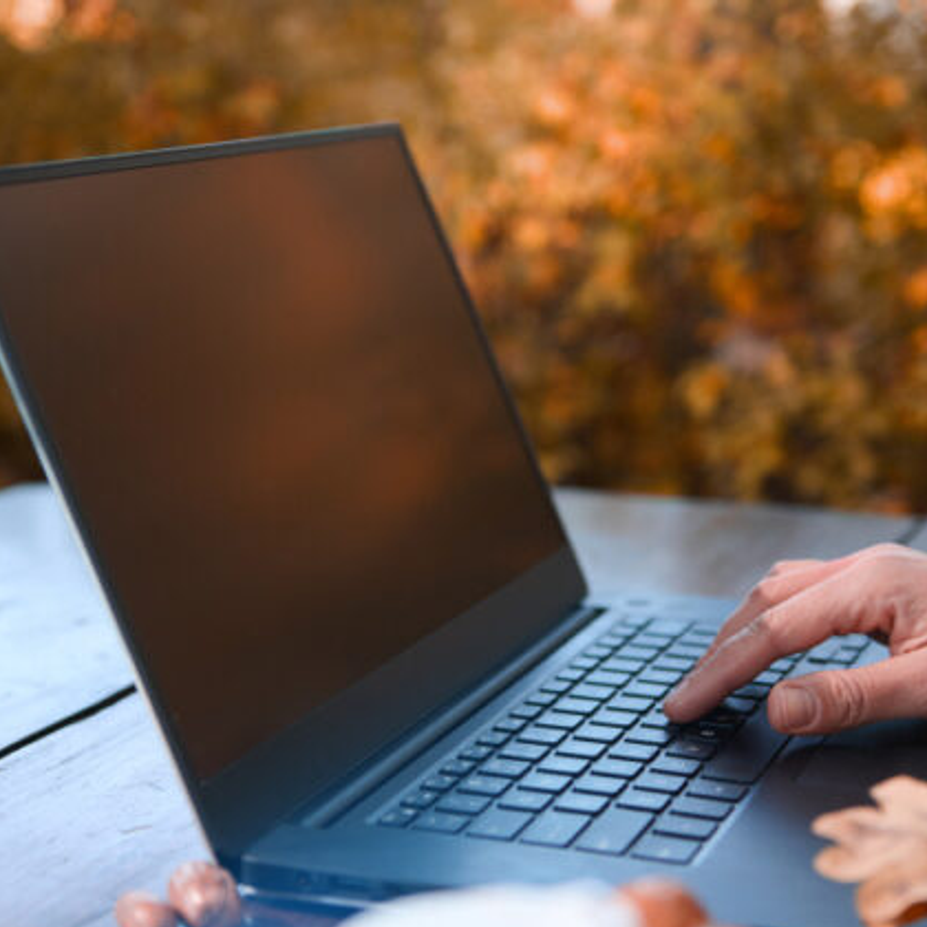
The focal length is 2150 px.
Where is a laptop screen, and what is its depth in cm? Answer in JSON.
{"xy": [261, 416], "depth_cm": 77.8}
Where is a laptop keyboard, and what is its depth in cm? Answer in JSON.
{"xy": [612, 751], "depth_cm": 75.2}
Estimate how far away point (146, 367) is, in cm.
73.4
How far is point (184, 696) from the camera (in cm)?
69.5
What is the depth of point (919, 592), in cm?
76.8
